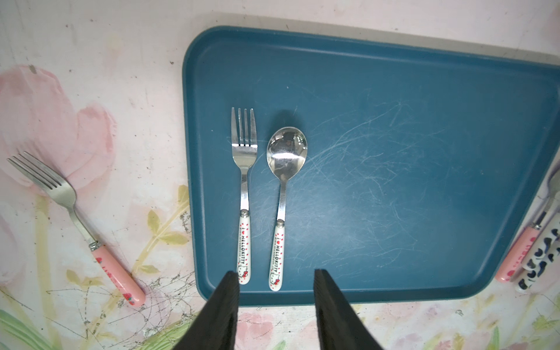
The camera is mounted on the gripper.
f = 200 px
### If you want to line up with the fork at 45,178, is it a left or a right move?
Left.

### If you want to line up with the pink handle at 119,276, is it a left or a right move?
Left.

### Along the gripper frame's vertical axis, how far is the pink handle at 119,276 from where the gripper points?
Down by 0.101 m.

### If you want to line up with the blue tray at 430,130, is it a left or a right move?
Right.

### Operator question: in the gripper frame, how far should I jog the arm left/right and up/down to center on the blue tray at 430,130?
Right by 0.152 m, then up by 0.034 m.

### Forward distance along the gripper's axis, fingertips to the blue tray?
0.128 m.

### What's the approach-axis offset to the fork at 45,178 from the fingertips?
0.096 m.

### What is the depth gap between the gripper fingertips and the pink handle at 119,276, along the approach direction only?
0.078 m.

